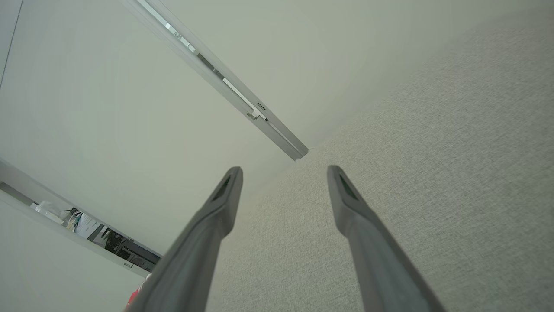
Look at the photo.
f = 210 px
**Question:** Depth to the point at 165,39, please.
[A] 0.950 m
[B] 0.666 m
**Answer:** [B] 0.666 m

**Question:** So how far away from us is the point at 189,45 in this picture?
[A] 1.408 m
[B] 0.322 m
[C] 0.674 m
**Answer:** [C] 0.674 m

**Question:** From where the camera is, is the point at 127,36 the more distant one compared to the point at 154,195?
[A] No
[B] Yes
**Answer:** [A] No

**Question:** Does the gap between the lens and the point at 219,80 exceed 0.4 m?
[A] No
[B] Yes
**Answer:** [B] Yes

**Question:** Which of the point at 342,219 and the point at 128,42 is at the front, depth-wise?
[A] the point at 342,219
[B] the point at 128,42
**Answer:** [A] the point at 342,219

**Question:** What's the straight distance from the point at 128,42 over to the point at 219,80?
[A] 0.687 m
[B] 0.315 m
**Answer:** [B] 0.315 m

